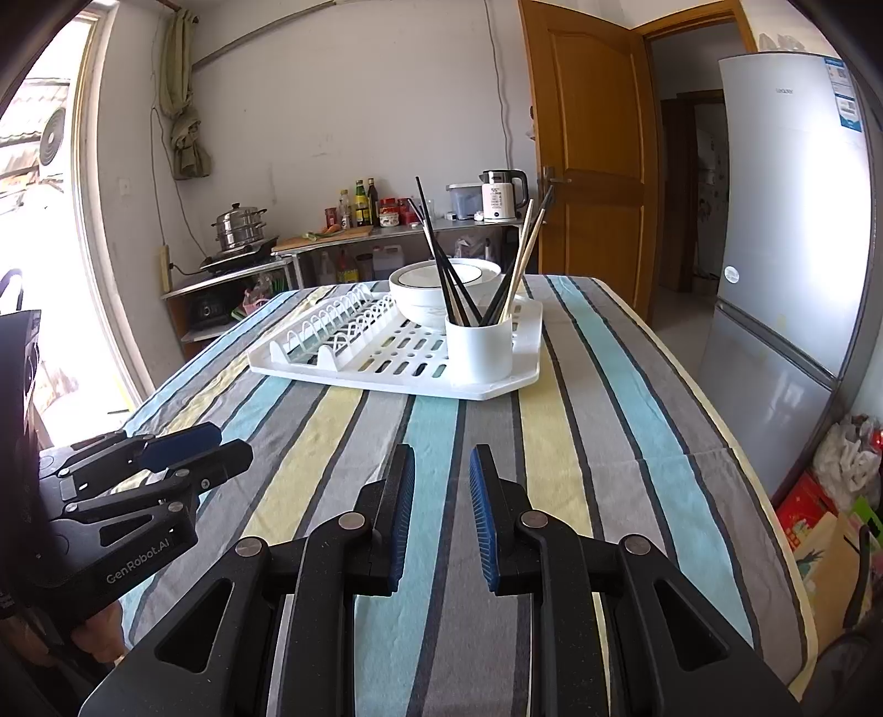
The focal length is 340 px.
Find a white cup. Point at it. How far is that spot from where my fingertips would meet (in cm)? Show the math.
Where the fingertips would meet: pixel (441, 463), depth ≈ 12.9 cm
White cup: pixel (479, 352), depth ≈ 32.3 cm
Ahead = object depth - fingertip depth = 32.3 - 12.9 = 19.4 cm
Right of the fingertips ≈ 3.8 cm
Down from the fingertips ≈ -5.4 cm
Distance = sqrt(ahead^2 + right^2 + down^2) = sqrt(19.4^2 + 3.8^2 + (-5.4)^2) = 20.5 cm
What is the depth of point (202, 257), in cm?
155.5
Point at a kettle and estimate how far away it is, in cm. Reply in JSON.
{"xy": [498, 190], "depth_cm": 129.0}
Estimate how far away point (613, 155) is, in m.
1.30
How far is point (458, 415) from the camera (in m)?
0.32
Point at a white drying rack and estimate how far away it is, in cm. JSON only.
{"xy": [357, 340], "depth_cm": 42.9}
